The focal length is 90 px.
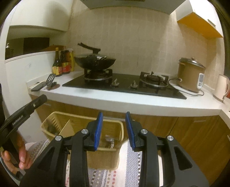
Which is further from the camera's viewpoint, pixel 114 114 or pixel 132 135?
pixel 114 114

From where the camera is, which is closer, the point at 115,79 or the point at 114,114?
the point at 114,114

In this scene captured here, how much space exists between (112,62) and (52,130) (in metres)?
0.534

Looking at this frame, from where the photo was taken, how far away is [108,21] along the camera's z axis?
0.679 meters

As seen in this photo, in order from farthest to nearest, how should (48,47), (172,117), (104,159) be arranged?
1. (48,47)
2. (172,117)
3. (104,159)

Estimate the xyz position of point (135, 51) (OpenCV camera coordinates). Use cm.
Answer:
(20.9, -40.9, 77.3)

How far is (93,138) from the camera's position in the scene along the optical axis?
70 mm

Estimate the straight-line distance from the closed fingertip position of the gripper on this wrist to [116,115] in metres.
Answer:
0.253

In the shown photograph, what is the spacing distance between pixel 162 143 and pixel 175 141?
1.3 centimetres

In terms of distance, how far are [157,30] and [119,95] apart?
80.5 centimetres

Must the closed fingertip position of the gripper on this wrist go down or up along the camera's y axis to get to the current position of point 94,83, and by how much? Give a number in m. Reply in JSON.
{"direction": "up", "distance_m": 0.098}

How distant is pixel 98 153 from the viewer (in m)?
0.135

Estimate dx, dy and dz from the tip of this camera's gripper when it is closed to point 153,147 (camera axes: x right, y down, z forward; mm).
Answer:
(29, 6, -74)

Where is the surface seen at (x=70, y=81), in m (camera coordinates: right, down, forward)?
(-0.287, -0.079, 0.528)

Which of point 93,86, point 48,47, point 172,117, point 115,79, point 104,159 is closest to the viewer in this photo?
point 104,159

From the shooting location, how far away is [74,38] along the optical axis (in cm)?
78.9

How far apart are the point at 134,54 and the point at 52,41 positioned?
1057 mm

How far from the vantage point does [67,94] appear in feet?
1.205

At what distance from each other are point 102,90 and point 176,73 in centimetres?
83.9

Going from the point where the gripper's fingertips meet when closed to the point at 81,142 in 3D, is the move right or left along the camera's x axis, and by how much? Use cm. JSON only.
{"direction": "left", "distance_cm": 2.8}

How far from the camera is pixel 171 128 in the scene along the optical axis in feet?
1.243

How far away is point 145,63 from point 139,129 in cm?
84.3

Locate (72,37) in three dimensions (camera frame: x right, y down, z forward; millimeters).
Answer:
(-477, -644, 787)

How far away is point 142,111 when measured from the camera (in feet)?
1.107

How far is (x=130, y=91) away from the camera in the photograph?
414mm

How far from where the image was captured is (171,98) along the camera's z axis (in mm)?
373

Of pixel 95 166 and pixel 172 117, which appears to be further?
pixel 172 117
